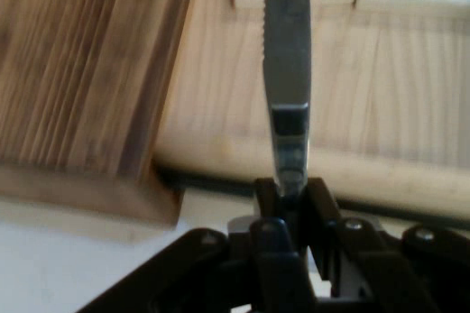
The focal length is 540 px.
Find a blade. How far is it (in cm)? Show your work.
Pixel: (287, 4)
Endpoints: (263, 47), (309, 47)
Apparent size = 309 - 263 = 46 px
Real size: about 1.2 cm
Distance = focal length * real size / apparent size = 540 * 1.2 / 46 = 14.1 cm
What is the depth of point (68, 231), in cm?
46.7
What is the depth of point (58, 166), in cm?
34.8
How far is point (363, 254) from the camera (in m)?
0.115
